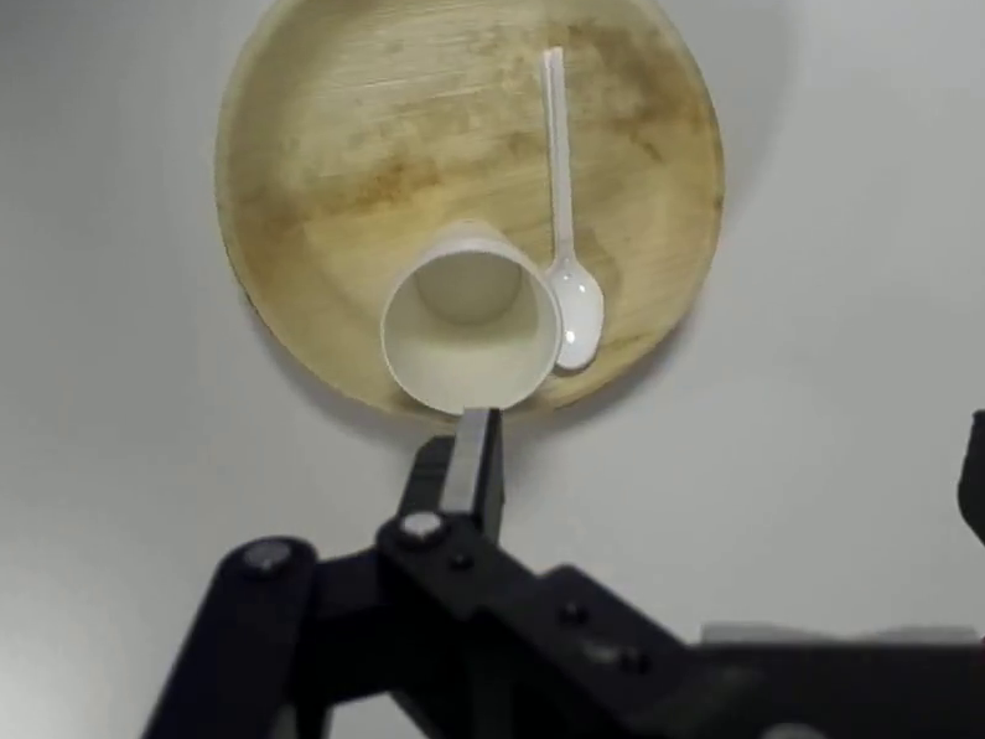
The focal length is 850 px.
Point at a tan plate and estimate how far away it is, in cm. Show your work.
Pixel: (383, 129)
Endpoints: (215, 173), (720, 156)
Size in the image = √((720 − 215)² + (173 − 156)²) = 505 px
Actual size ≈ 24.8 cm
Distance = focal length × actual size / size in the image = 850 × 24.8 / 505 = 41.7 cm
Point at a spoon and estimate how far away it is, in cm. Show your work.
Pixel: (554, 98)
Endpoints: (549, 49), (584, 366)
Size in the image = √((584 − 549)² + (366 − 49)²) = 319 px
Actual size ≈ 16.7 cm
Distance = focal length × actual size / size in the image = 850 × 16.7 / 319 = 44.5 cm
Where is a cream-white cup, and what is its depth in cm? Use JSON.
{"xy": [471, 319], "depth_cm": 45.6}
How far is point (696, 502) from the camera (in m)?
0.545
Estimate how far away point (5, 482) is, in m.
0.482
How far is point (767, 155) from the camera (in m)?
0.490
